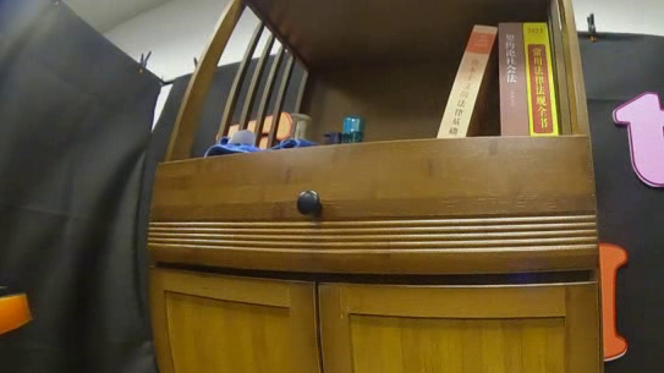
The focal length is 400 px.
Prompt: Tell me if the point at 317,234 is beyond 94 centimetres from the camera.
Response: Nope

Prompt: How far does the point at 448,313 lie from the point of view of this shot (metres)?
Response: Its depth is about 0.351 metres.

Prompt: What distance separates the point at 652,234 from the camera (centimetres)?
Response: It's 66.2 centimetres away.

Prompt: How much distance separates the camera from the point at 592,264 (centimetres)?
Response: Roughly 29.7 centimetres from the viewpoint.

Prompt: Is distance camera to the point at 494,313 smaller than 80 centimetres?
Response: Yep

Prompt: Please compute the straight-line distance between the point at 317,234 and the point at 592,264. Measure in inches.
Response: Close to 11.2 inches.

